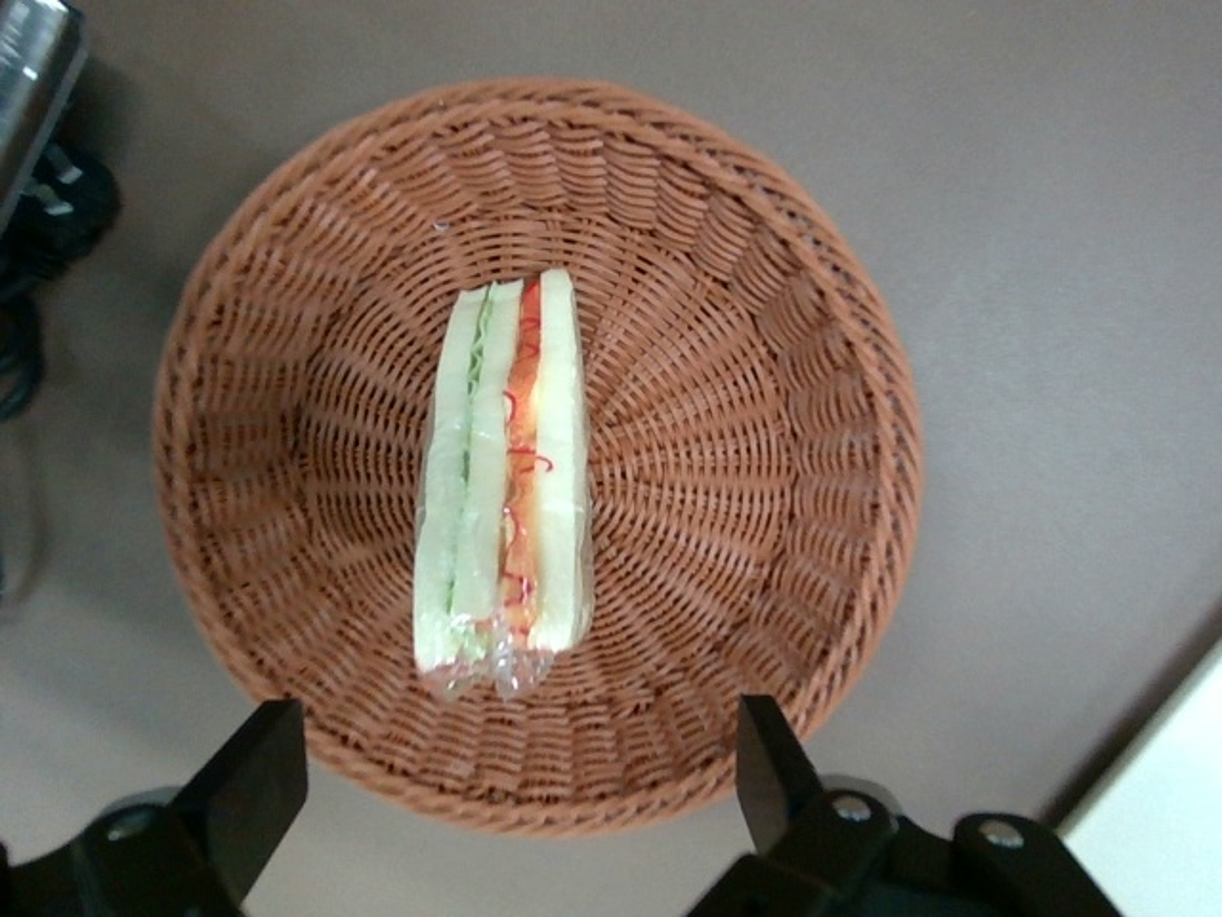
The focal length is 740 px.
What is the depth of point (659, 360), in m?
0.31
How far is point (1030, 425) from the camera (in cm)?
32.0
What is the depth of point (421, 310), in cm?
31.5
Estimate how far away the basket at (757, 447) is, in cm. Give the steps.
Actual size ~ 29.4 cm
Edges: (231, 671), (841, 241)
Size in the image = sqrt((841 - 231)**2 + (671 - 241)**2) = 746 px
Depth = focal length * actual size / size in the image = 740 * 29.4 / 746 = 29.2 cm
